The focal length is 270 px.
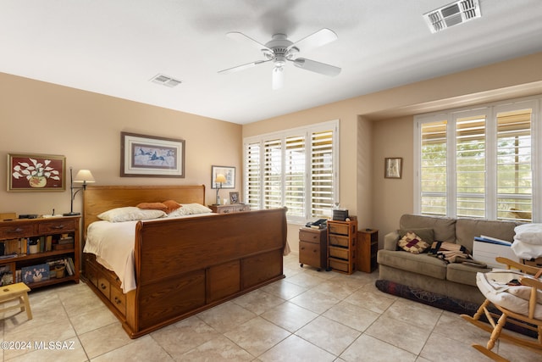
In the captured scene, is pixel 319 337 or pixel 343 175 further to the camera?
pixel 343 175

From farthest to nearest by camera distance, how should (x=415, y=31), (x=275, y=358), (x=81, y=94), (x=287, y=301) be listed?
(x=81, y=94)
(x=287, y=301)
(x=415, y=31)
(x=275, y=358)

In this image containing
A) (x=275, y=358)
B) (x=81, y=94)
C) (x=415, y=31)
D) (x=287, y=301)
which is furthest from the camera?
(x=81, y=94)

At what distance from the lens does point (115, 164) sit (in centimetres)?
428

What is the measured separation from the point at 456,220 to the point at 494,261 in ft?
2.38

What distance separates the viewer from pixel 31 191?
11.5 feet

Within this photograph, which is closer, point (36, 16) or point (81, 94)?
point (36, 16)

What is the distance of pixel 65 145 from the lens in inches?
149

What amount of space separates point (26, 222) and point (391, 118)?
524cm

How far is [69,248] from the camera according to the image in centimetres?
350

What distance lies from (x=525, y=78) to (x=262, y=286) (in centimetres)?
377

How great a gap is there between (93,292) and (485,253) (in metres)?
4.58

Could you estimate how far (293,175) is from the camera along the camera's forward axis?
506cm

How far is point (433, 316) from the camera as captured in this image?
2674 mm

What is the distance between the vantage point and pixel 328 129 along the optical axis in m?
4.53

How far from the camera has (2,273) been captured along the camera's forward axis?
3074 mm

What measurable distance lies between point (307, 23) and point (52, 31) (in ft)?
7.56

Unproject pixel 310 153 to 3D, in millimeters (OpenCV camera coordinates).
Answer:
(711, -505, 4785)

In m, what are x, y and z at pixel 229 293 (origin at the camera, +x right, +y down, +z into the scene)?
(-0.49, 1.31, 3.08)

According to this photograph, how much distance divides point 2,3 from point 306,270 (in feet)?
14.2

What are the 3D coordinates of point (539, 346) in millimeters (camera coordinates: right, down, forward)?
(2050, 1263, 2027)

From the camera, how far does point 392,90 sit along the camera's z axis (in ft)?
12.4
